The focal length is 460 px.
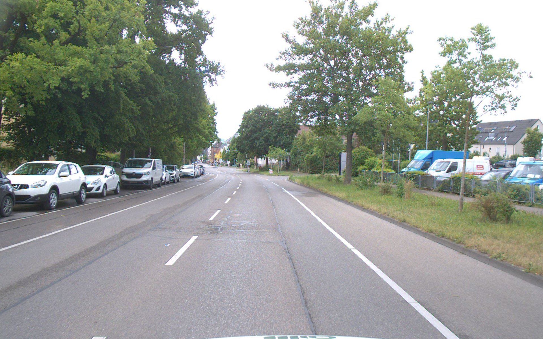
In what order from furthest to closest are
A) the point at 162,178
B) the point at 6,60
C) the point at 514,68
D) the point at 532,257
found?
the point at 162,178 > the point at 6,60 > the point at 514,68 > the point at 532,257

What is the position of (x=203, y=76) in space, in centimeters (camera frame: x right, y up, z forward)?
(-667, 790, 4214)

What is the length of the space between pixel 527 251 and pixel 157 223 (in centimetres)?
873

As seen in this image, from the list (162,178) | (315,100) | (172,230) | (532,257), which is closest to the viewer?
(532,257)

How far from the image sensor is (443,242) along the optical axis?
31.4 ft

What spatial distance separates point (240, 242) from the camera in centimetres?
933

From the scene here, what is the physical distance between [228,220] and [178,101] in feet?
105

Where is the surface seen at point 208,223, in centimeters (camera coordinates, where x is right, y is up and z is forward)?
(-184, -147, 1237)

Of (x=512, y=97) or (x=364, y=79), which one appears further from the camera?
(x=364, y=79)

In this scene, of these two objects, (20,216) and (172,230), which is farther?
(20,216)

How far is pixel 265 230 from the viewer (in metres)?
11.3

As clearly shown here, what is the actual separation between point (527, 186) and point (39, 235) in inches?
729

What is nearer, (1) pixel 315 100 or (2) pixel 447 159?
(1) pixel 315 100

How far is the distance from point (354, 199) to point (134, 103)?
71.8 feet

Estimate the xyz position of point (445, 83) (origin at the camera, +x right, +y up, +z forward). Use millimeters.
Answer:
(5011, 2335, 13482)

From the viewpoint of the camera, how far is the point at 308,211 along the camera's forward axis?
52.9 ft

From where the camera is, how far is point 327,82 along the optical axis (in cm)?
2896

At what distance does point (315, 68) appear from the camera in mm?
28537

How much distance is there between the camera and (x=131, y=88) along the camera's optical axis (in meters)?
33.5

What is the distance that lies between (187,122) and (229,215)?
35943mm

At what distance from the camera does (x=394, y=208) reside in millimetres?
15280

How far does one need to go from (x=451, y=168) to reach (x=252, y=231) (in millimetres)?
26688

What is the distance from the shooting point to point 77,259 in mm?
7519
